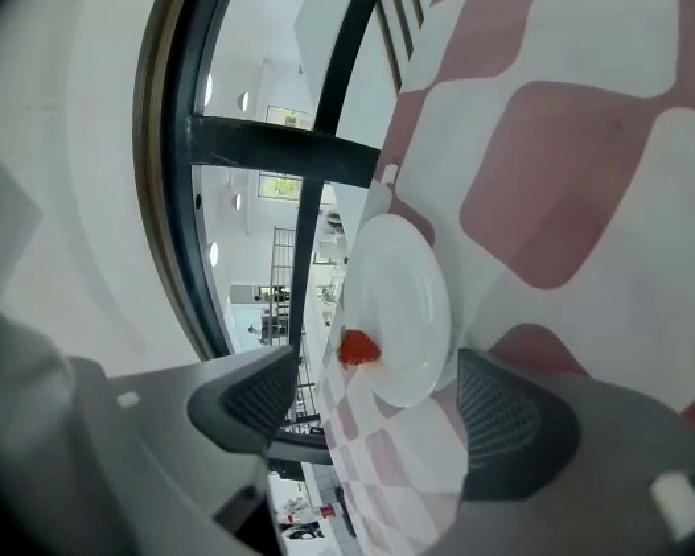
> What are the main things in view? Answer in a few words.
A strawberry, plate, checked tablecloth, window and gripper.
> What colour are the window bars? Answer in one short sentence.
The window bars are dark, close to black.
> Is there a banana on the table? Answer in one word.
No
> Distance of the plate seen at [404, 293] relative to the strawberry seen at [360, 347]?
5.6 cm
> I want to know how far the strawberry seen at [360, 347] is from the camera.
15.8 cm
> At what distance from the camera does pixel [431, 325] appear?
12.7 cm
